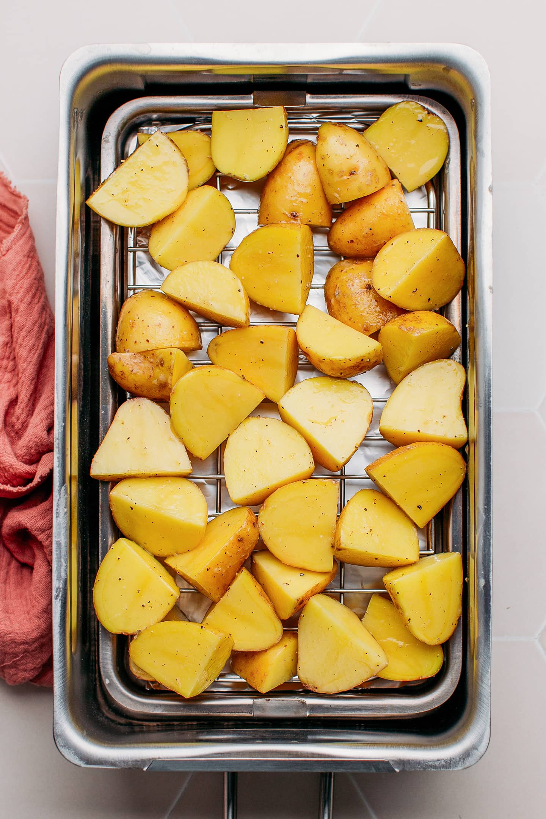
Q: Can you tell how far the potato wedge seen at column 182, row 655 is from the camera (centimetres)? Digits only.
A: 39.0
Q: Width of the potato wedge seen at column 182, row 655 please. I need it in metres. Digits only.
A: 0.034
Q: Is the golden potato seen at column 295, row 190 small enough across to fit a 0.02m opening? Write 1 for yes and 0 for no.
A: 0
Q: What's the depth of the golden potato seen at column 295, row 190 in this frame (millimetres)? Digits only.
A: 400
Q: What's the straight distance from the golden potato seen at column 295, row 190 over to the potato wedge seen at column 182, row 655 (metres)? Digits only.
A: 0.230
